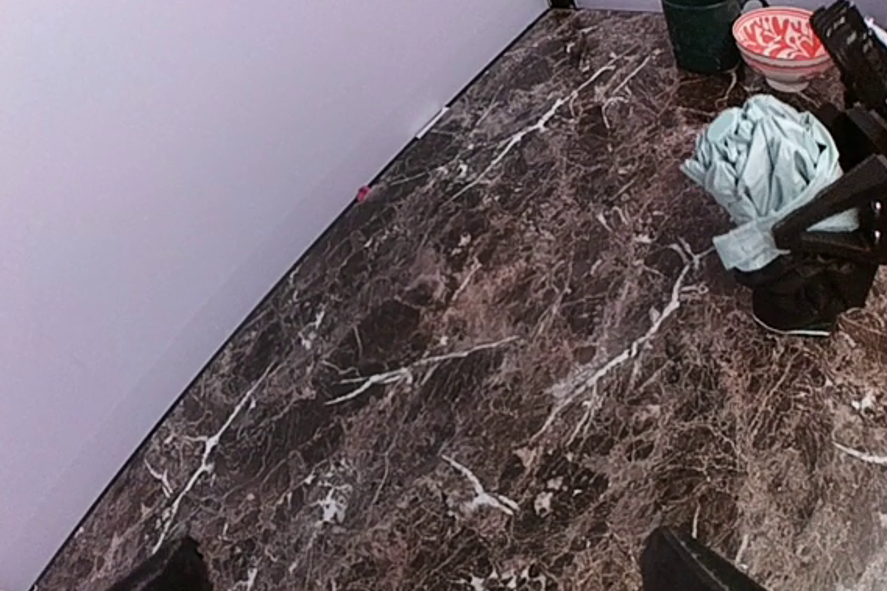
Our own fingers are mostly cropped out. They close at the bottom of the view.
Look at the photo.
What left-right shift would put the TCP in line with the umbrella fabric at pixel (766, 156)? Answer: right by 17.7 centimetres
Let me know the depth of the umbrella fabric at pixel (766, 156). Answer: 23.0 centimetres
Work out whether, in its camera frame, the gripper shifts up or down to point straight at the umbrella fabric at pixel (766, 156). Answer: up
